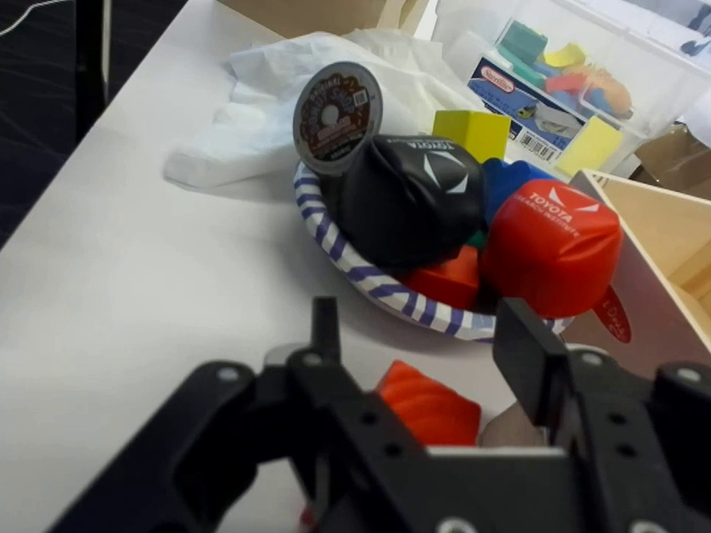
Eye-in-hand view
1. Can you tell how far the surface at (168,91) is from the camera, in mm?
I'd estimate 327 mm.
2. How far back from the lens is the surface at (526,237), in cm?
Depth: 22.1 cm.
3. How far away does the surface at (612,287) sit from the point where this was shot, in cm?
The surface at (612,287) sits about 26.7 cm away.
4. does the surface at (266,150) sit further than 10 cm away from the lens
Yep
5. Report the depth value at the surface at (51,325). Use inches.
Maybe 7.6 in.
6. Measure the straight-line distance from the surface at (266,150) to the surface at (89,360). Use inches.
About 5.6 in, straight-line.
